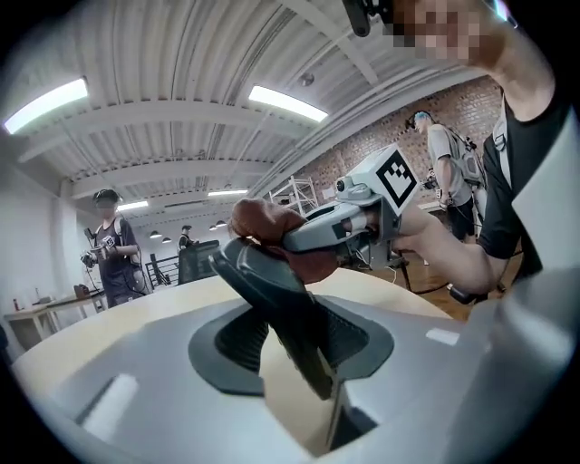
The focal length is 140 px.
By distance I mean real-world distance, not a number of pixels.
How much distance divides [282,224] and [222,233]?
5.690 meters

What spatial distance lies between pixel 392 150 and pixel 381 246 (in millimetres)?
126

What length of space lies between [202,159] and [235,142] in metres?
0.911

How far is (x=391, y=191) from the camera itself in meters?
0.136

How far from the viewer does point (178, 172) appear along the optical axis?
2470 mm

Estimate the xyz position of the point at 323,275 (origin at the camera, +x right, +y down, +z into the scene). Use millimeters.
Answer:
(48, 64, 175)

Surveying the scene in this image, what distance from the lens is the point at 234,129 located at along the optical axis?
2243 mm

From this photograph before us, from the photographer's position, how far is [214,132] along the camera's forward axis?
2133mm

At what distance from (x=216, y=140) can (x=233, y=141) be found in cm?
38.3

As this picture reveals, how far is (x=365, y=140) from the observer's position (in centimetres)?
214.4

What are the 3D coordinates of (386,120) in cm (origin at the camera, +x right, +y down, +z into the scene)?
(176.5, -194.9, 175.1)

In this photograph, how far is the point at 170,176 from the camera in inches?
93.81

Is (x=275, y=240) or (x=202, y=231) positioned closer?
(x=275, y=240)

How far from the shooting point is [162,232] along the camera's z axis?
4.070 m

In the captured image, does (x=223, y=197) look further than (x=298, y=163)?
Yes

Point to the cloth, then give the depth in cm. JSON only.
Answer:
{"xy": [261, 222], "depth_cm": 14.0}

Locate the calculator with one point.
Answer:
(273, 294)

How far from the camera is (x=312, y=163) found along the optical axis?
10.349 feet

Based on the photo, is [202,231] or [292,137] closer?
[292,137]
